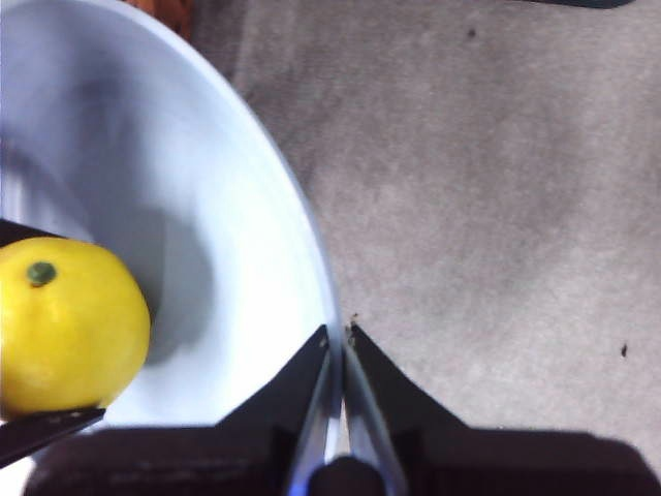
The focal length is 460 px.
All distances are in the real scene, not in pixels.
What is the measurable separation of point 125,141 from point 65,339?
0.074 meters

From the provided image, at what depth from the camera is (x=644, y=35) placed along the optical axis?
204 millimetres

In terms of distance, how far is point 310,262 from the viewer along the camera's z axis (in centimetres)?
11.5

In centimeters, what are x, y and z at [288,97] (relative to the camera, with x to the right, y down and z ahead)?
(-3.1, -9.1, 28.5)

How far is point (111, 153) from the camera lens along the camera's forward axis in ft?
0.594

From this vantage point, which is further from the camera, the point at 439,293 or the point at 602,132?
the point at 439,293

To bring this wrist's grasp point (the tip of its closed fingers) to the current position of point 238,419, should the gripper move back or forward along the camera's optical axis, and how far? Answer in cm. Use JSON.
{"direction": "back", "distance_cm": 4.1}

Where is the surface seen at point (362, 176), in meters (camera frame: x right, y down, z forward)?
(0.013, -0.040, 0.266)

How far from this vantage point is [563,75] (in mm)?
219

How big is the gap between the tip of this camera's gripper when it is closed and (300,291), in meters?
0.033

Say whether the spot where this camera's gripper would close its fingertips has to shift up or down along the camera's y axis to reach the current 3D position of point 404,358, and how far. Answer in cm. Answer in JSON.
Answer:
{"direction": "down", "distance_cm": 3.2}

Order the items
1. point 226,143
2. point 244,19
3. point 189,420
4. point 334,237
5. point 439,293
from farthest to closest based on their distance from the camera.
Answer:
point 244,19 → point 334,237 → point 439,293 → point 189,420 → point 226,143

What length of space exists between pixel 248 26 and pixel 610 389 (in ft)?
0.936

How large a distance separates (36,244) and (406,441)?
15.7 cm

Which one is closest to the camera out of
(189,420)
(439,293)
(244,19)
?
(189,420)

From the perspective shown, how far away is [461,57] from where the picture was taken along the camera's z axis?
0.783 feet

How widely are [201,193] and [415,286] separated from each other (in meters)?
0.133

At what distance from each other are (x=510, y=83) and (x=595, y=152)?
52 mm

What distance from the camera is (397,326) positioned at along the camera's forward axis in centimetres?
26.0

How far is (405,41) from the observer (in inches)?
9.88

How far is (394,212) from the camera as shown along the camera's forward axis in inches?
10.18

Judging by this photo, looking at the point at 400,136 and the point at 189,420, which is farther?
the point at 400,136

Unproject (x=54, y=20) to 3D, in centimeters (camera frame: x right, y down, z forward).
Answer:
(-9.0, -7.2, 14.7)

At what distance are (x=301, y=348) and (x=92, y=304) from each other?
0.095 metres

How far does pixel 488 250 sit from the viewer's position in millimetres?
237

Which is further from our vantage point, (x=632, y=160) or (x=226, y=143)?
(x=632, y=160)

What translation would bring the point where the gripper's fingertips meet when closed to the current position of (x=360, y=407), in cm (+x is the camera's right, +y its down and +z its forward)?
(0.4, 0.4, -2.4)
